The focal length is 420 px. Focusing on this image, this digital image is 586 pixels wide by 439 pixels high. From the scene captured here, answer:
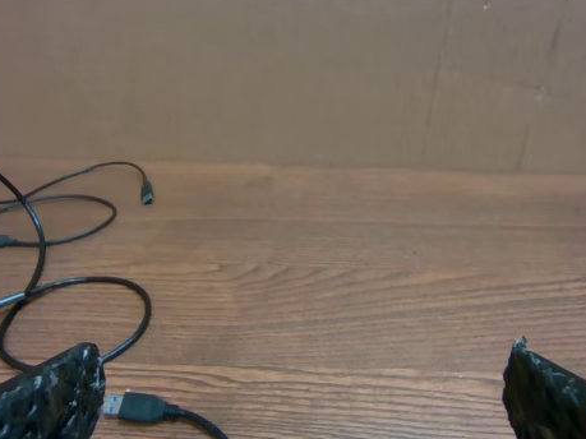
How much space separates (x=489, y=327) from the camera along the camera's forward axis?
1.089 ft

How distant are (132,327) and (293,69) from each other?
0.386m

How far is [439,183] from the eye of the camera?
57.0 centimetres

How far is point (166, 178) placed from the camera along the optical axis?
578 mm

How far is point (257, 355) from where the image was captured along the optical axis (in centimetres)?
30.9

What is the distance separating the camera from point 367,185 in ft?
1.840

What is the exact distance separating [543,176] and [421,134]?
7.49 inches

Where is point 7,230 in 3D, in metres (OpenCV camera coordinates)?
(-0.311, 0.012, 0.461)

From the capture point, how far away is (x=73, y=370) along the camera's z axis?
85 mm

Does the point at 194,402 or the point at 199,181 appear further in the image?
the point at 199,181

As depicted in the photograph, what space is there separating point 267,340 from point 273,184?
0.918ft

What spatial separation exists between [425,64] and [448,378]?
41.5 cm

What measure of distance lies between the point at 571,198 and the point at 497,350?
1.082ft

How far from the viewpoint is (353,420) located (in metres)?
0.263

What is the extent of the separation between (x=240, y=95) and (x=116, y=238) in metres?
0.260

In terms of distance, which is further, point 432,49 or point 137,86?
point 137,86

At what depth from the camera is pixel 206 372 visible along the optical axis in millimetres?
297

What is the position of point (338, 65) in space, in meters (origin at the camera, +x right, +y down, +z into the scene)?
(0.062, -0.205, 0.552)

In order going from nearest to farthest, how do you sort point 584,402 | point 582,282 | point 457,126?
point 584,402
point 582,282
point 457,126

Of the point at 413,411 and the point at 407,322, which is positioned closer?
the point at 413,411

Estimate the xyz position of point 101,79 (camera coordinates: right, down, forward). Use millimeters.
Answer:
(-263, -193, 581)

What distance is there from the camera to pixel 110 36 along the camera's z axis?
55.2 cm

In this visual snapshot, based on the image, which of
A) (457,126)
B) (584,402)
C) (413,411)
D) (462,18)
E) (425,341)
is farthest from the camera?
(457,126)
